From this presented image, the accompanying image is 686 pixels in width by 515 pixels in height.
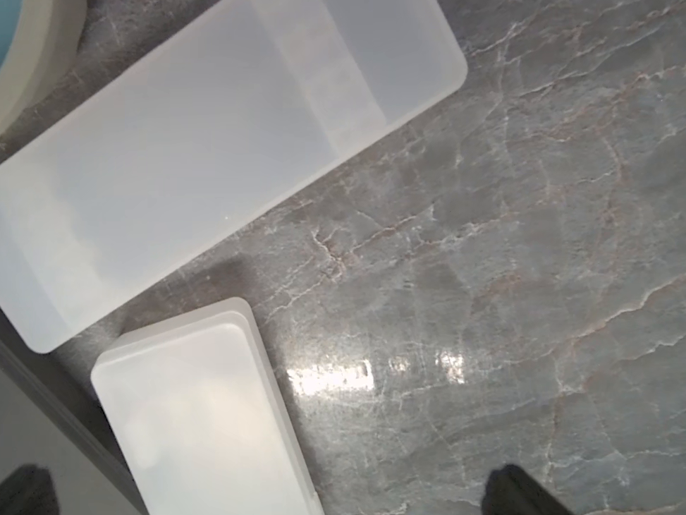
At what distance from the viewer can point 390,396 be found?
22.5cm

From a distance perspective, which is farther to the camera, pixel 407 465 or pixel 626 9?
pixel 407 465

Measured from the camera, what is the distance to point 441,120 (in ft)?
0.643

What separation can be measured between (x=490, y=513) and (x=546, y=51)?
15.8 centimetres

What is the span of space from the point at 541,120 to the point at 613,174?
0.037 metres

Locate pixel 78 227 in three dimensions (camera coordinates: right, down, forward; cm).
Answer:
(-10.0, -1.1, 16.4)

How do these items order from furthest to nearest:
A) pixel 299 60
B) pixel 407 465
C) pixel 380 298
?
pixel 407 465 > pixel 380 298 > pixel 299 60

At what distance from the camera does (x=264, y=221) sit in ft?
0.649

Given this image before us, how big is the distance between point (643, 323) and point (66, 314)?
0.239m

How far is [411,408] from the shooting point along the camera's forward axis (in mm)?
227

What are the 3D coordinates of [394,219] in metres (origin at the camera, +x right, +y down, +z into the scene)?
(0.020, -0.015, 0.204)

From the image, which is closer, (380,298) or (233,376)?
(233,376)

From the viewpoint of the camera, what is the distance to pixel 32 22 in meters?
0.115

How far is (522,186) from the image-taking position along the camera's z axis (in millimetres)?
207

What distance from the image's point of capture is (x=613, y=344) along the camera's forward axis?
0.753 ft

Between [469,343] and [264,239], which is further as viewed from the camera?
[469,343]

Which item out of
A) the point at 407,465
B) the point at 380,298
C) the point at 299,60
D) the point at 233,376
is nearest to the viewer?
the point at 299,60

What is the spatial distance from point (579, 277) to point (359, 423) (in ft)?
0.363

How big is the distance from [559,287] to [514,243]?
1.06 inches

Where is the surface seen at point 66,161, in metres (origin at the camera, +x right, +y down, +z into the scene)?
(-0.101, -0.033, 0.158)

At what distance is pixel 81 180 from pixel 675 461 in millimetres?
280

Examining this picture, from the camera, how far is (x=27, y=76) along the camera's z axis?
4.64 inches

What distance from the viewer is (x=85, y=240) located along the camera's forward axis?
0.166 metres
